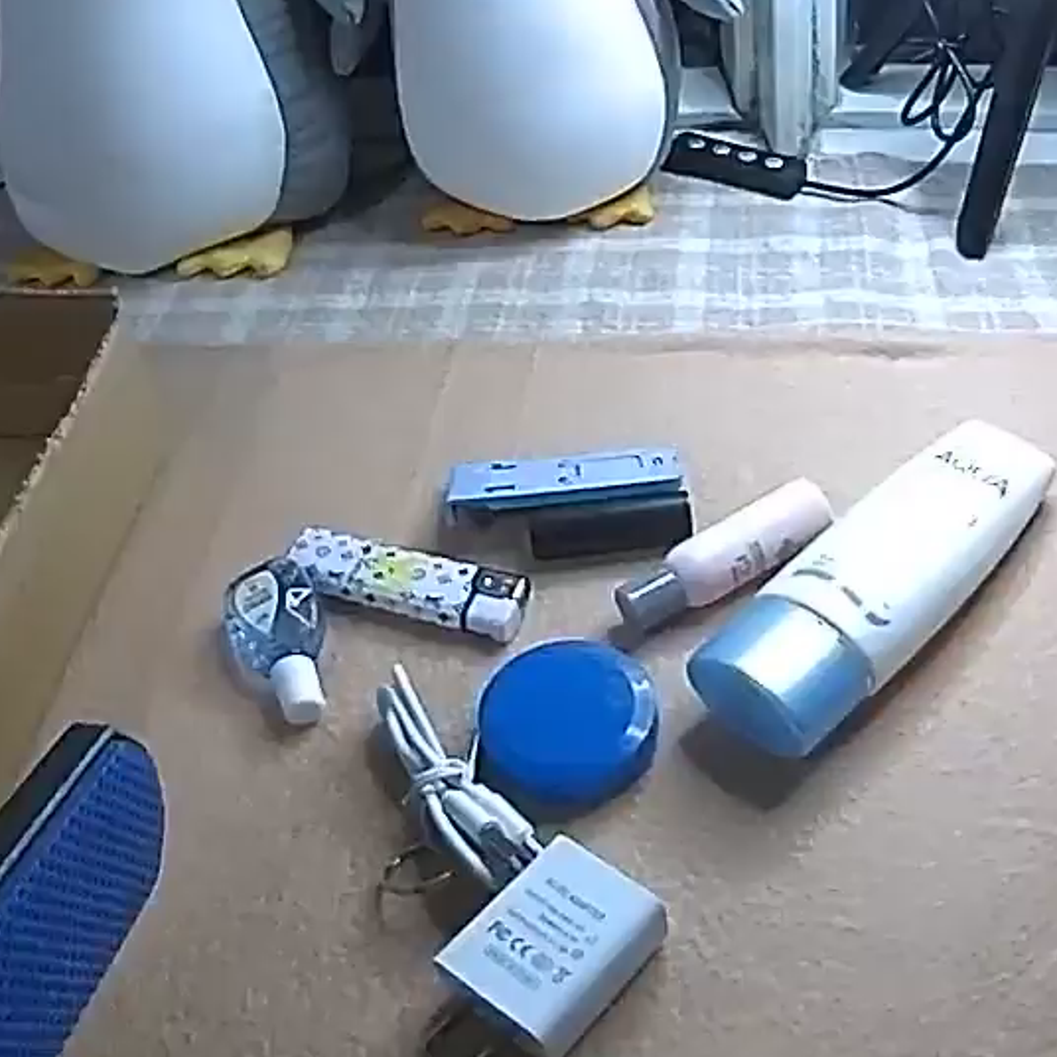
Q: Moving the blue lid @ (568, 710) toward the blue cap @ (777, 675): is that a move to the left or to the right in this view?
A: right
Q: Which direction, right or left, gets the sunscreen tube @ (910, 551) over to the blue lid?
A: left
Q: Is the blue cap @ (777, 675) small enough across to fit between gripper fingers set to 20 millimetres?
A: no
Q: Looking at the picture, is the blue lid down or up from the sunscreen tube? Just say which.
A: down
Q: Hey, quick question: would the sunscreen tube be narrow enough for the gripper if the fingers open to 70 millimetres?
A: yes
